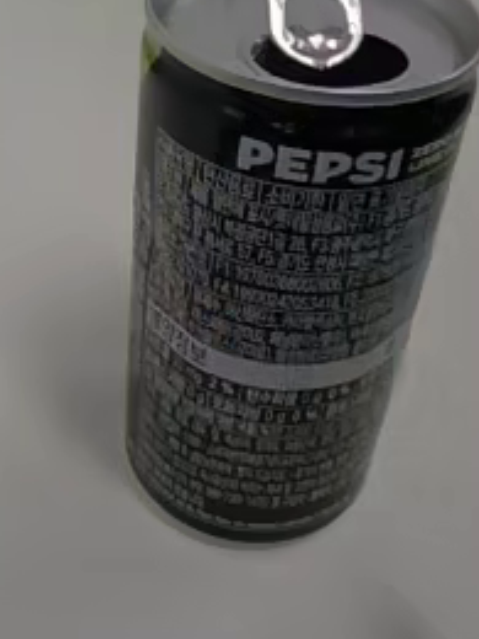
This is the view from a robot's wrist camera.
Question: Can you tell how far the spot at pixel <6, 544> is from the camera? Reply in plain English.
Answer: The camera is separated from the spot at pixel <6, 544> by 19.0 cm.

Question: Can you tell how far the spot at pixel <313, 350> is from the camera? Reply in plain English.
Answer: The camera is separated from the spot at pixel <313, 350> by 15.8 cm.

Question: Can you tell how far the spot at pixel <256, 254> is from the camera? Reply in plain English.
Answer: The camera is separated from the spot at pixel <256, 254> by 14.5 cm.

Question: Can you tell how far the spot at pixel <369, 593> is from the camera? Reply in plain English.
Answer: The camera is separated from the spot at pixel <369, 593> by 19.1 cm.

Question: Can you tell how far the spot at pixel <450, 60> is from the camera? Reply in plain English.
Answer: The camera is separated from the spot at pixel <450, 60> by 14.2 cm.

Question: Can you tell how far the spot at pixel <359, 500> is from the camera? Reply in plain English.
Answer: The camera is separated from the spot at pixel <359, 500> by 20.6 cm.

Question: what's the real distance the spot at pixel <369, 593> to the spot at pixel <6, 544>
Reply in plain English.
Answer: distance from the spot at pixel <369, 593> to the spot at pixel <6, 544> is roughly 7.0 cm

